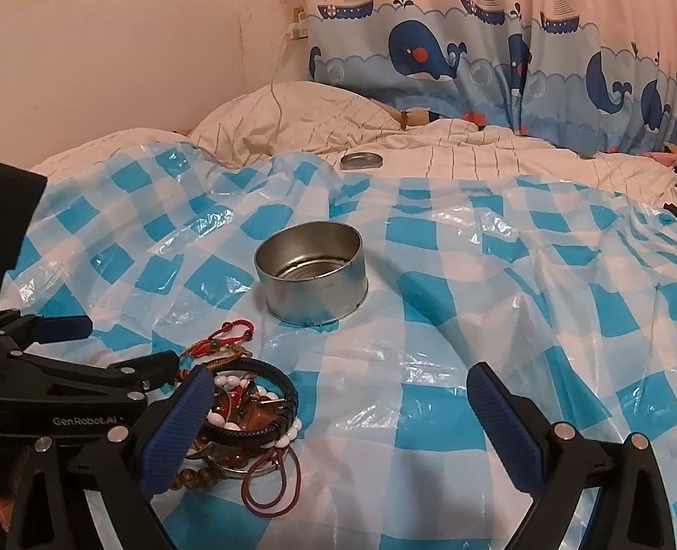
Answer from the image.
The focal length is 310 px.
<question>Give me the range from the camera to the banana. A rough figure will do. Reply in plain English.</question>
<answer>This image doesn't seem to have a banana in it.</answer>
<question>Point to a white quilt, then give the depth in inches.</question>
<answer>(439, 156), 28in</answer>
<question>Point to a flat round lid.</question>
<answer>(361, 161)</answer>
